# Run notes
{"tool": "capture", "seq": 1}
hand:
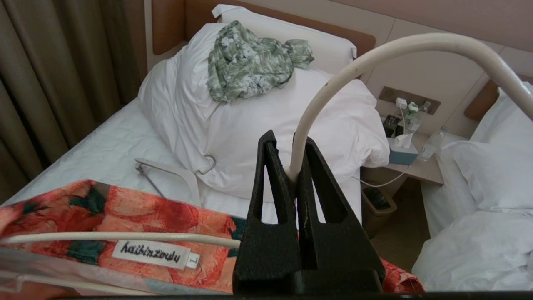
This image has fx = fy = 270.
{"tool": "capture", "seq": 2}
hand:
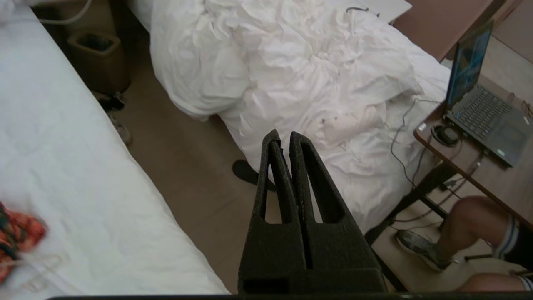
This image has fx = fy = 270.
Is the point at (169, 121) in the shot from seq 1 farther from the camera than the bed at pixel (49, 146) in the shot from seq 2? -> Yes.
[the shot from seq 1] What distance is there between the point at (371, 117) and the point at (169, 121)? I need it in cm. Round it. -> Around 87 cm.
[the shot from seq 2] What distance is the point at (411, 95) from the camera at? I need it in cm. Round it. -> Around 118 cm.
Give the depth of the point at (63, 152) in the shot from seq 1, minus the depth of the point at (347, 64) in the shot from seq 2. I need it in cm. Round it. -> 47 cm.
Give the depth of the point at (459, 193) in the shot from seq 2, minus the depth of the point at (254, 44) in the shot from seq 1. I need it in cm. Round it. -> 66 cm.
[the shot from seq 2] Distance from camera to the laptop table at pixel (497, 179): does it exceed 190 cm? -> No.
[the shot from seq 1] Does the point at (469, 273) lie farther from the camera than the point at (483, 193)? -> No.
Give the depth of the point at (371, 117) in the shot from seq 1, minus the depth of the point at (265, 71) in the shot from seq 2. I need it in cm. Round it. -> 27 cm.
